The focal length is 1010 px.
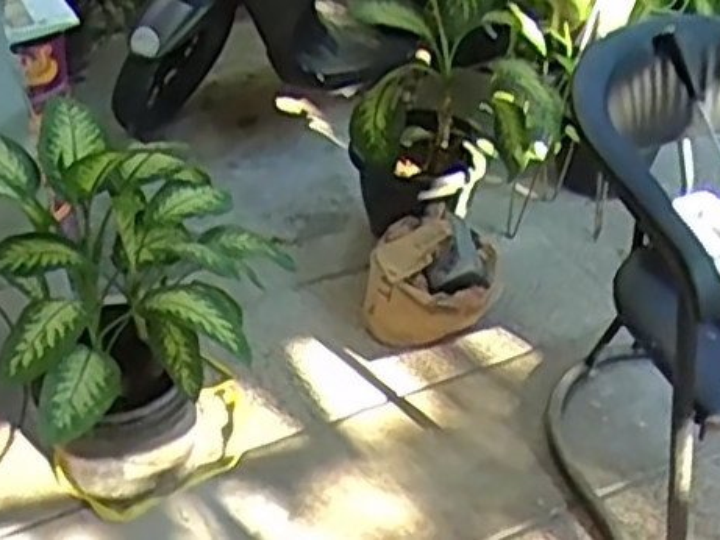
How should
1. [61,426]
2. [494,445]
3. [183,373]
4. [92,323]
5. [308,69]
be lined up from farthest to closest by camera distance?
[308,69], [494,445], [92,323], [183,373], [61,426]

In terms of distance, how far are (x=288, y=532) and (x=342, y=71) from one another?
1.37 meters

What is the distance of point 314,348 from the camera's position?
2.31 metres

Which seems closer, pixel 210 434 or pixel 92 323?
pixel 92 323

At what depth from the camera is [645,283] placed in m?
1.82

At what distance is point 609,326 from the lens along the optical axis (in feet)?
7.64

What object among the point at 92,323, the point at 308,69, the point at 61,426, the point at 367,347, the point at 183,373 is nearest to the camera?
the point at 61,426

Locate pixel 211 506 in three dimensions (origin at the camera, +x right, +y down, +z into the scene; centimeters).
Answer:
(-28.9, 46.0, 194.9)

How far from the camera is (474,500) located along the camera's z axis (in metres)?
1.98

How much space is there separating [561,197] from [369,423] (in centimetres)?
97.1

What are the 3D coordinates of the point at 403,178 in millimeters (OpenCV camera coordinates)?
(106, -222, 2454)

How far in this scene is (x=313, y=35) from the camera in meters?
2.91

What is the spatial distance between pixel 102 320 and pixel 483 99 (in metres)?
1.08

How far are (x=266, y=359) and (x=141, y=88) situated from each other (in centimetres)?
99.6

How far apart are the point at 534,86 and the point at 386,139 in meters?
0.37

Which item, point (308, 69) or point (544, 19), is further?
point (308, 69)

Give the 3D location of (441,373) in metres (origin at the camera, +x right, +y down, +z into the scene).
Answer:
(0.178, 0.228, 2.218)

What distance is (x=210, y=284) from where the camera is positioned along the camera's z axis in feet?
6.00

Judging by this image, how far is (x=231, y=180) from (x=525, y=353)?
3.482 ft

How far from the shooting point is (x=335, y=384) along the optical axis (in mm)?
2224

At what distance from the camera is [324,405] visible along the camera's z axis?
2174mm

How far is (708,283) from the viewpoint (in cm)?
162.1

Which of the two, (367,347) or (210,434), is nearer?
(210,434)
